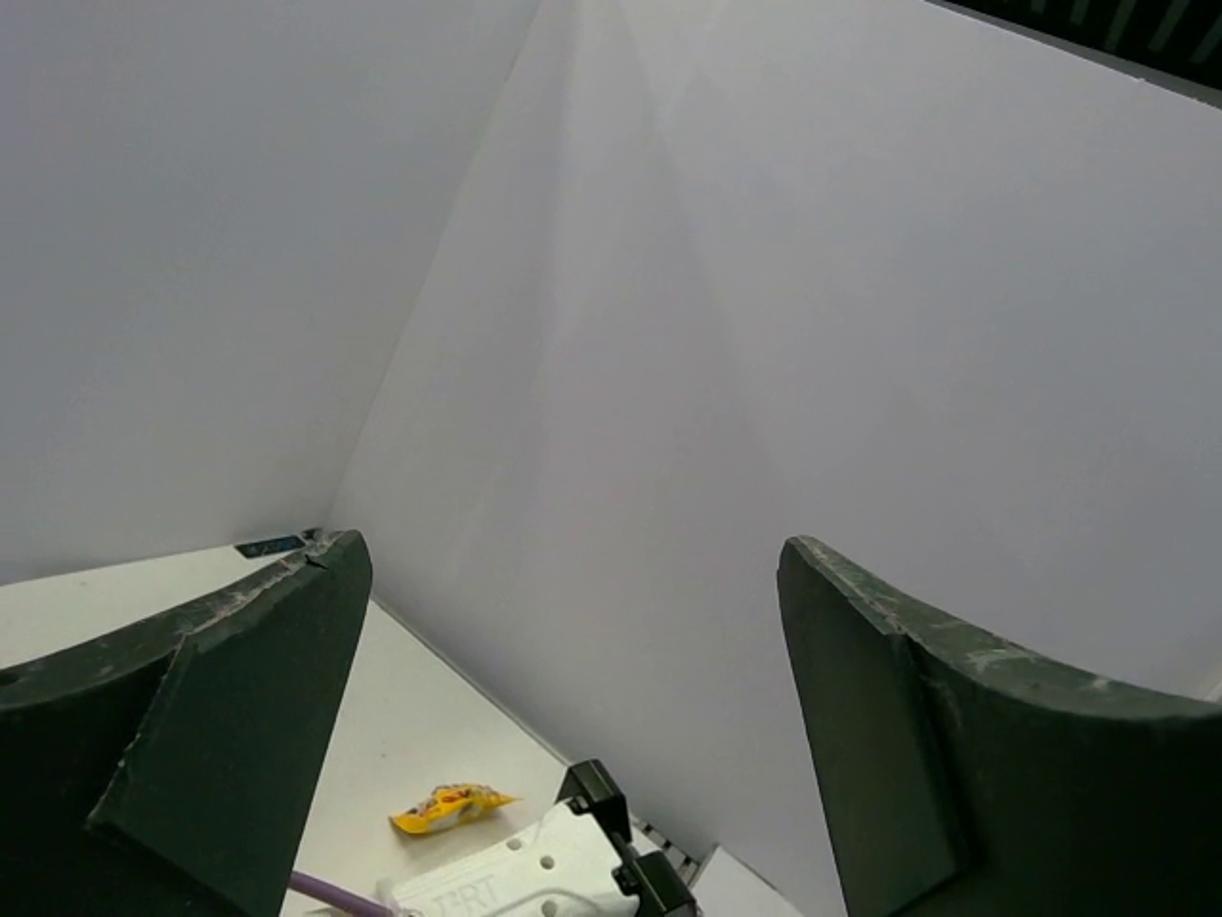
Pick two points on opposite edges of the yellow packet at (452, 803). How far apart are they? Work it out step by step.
Real size ≈ 10.9 cm
Edge pixels: (392, 822), (496, 791)
Size in pixels = √((496 − 392)² + (822 − 791)²) = 109 px
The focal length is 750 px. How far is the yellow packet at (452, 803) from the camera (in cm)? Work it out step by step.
Depth = focal length × real size ÷ size in pixels = 750 × 10.9 ÷ 109 = 75.0 cm
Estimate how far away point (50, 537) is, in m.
0.816
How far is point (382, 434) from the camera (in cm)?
112.1
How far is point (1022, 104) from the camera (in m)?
0.713
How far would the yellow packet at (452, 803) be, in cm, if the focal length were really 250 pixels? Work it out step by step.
Depth = focal length × real size ÷ size in pixels = 250 × 10.9 ÷ 109 = 25.0 cm
